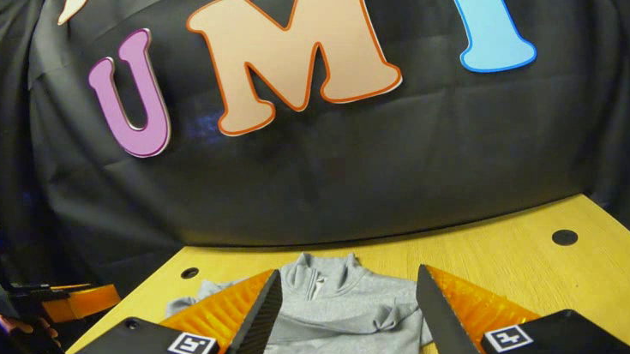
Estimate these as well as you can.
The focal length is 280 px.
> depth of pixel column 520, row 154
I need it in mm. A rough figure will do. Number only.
425
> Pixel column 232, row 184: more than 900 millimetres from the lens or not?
No.
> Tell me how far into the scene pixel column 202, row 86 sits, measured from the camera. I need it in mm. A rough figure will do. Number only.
517
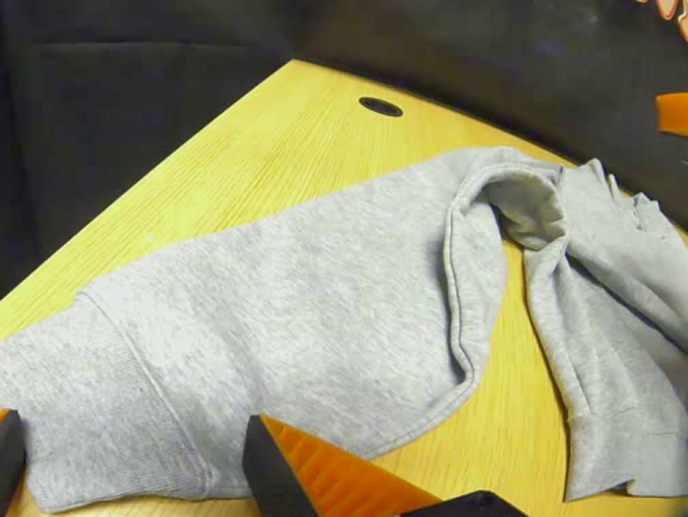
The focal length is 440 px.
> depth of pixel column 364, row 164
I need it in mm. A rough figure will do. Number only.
338
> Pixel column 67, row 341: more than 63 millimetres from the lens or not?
Yes.
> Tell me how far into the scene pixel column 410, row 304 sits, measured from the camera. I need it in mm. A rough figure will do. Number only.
214
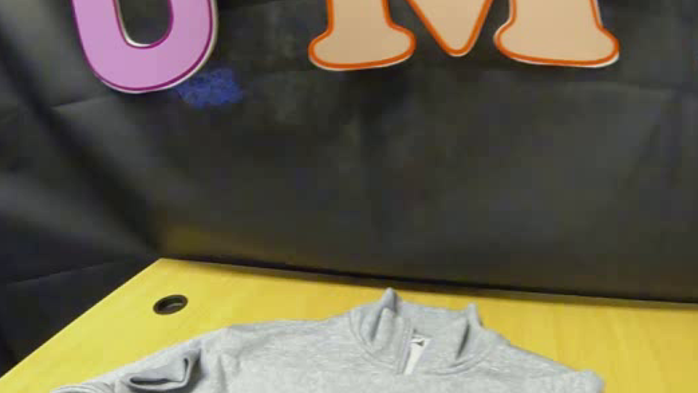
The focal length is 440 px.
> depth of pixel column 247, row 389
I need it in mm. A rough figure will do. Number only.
415
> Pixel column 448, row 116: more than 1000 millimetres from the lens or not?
No.
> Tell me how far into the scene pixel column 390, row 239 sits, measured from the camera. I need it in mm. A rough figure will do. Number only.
572
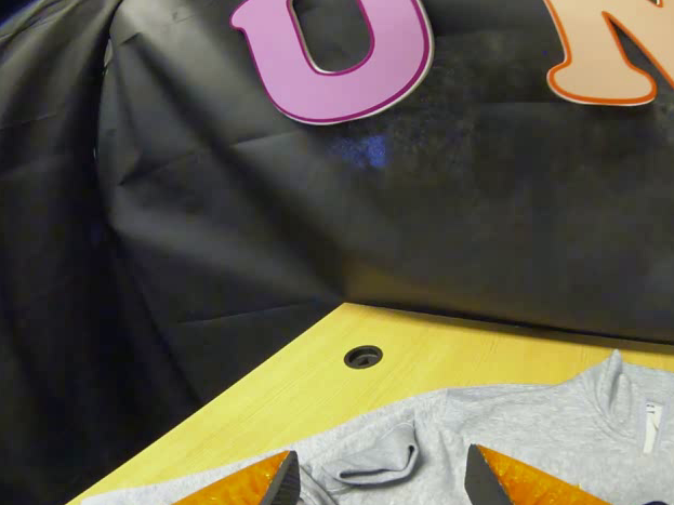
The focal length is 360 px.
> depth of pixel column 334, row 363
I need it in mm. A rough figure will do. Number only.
466
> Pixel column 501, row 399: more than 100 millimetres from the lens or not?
Yes.
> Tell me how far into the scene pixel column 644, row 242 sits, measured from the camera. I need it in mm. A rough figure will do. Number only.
274
